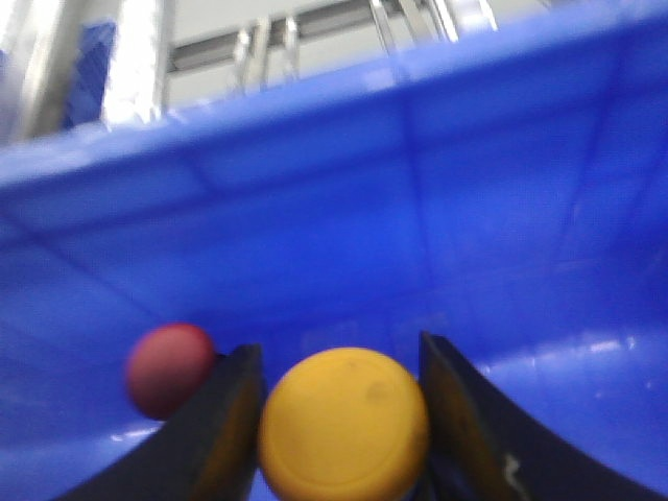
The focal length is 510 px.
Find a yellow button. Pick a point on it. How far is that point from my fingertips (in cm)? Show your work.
Where the fingertips would meet: pixel (341, 378), depth: about 11.7 cm
Yellow button: pixel (344, 423), depth: about 9.2 cm
Ahead = object depth - fingertip depth = 9.2 - 11.7 = -2.5 cm
Right of the fingertips: about 0.0 cm
Down from the fingertips: about 0.1 cm
Total distance = sqrt(ahead^2 + right^2 + down^2) = sqrt((-2.5)^2 + 0.0^2 + 0.1^2) = 2.5 cm
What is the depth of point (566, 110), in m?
0.170
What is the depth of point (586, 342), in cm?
26.4
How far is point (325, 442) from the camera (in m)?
0.090
